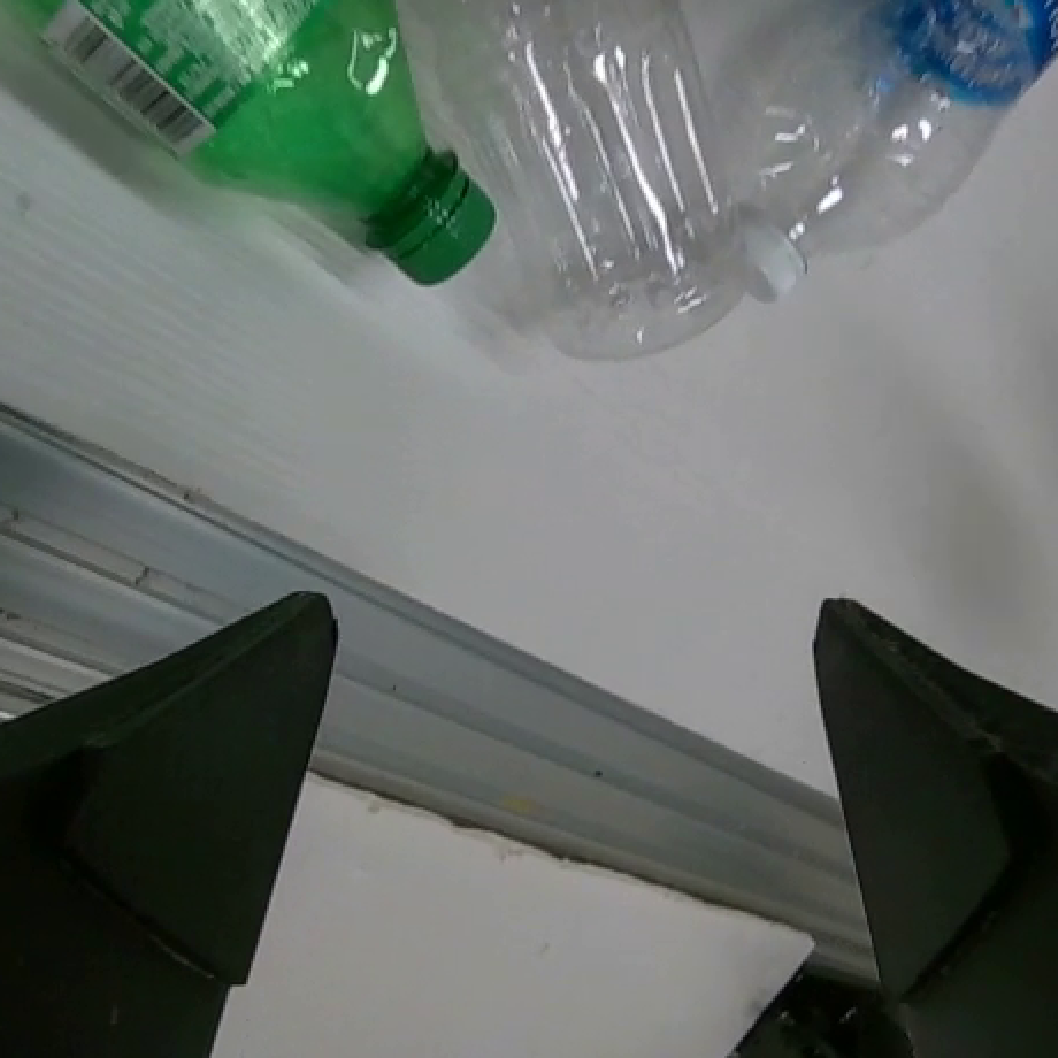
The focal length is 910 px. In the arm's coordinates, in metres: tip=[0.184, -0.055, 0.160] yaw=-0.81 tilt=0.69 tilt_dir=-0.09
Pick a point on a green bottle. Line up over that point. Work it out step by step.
Green bottle: at (263, 63)
Spot straight below the gripper: (316, 382)
Gap right in the image ≈ -0.016 m
Gap up in the image ≈ 0.084 m
Image right, in the arm's axes = (cos(yaw), sin(yaw)) = (cos(-0.81), sin(-0.81)) = (0.689, -0.724)
Image up, in the arm's axes = (-sin(yaw), cos(yaw)) = (0.724, 0.689)
Move = gap right · image right + gap up · image up = -0.016 · (0.689, -0.724) + 0.084 · (0.724, 0.689) = (0.050, 0.069) m
New position = tip + move = (0.184, -0.055) + (0.050, 0.069) = (0.234, 0.014) m
Distance to move = √(0.050² + 0.069²) = 0.085 m
Already lined up (within 0.02 m)? 0.085 ≥ 0.02, so no
